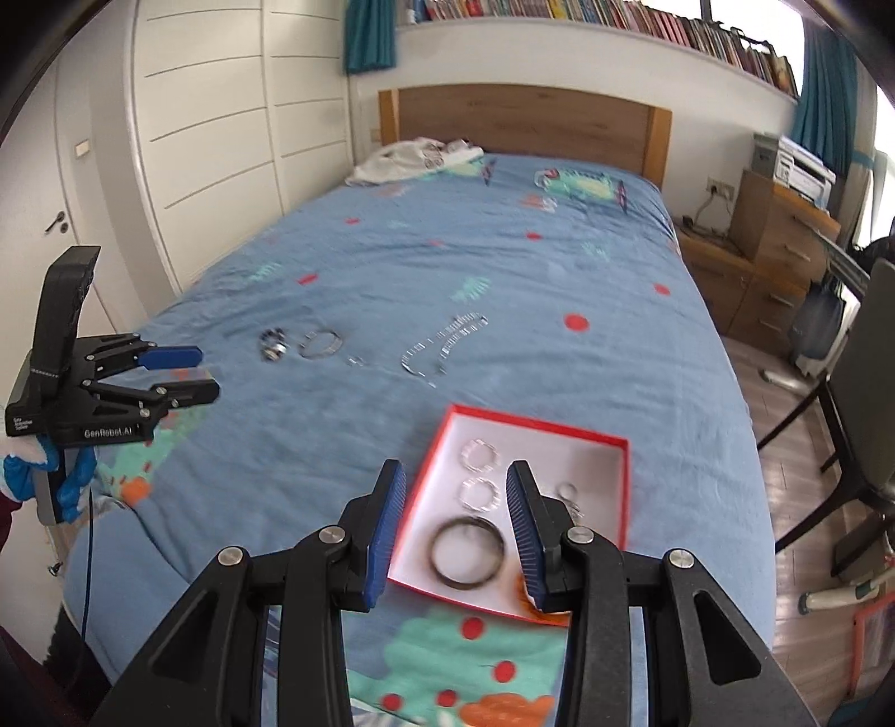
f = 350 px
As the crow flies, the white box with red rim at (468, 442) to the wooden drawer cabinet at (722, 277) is 156.1 cm.
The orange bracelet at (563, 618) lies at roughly 24.2 cm from the camera.
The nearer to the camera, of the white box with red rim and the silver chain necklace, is the white box with red rim.
